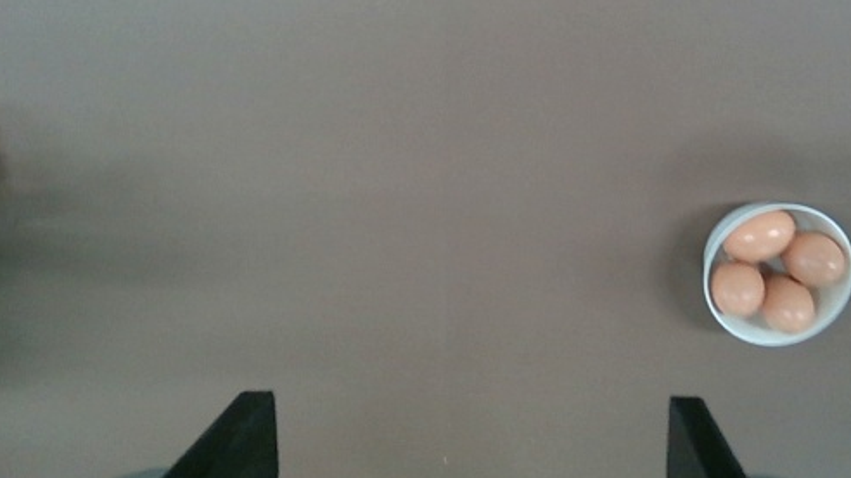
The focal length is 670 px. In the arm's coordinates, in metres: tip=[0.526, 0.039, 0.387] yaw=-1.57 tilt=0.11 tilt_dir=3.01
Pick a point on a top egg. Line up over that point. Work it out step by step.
Top egg: at (765, 232)
Going straight down, the gripper lands at: (509, 133)
Gap right in the image: about 0.199 m
Gap up in the image: about -0.073 m
Image right, in the arm's axes = (cos(yaw), sin(yaw)) = (cos(-1.57), sin(-1.57)) = (0.001, -1.000)
Image up, in the arm's axes = (-sin(yaw), cos(yaw)) = (1.000, 0.001)
Move = gap right * image right + gap up * image up = 0.199 * (0.001, -1.000) + (-0.073) * (1.000, 0.001) = (-0.073, -0.199) m
Goal = tip + move = (0.526, 0.039) + (-0.073, -0.199) = (0.453, -0.160) m
Distance to move = sqrt((-0.073)^2 + (-0.199)^2) = 0.212 m
Lined up to begin with (within 0.02 m)? 0.212 >= 0.02, so no
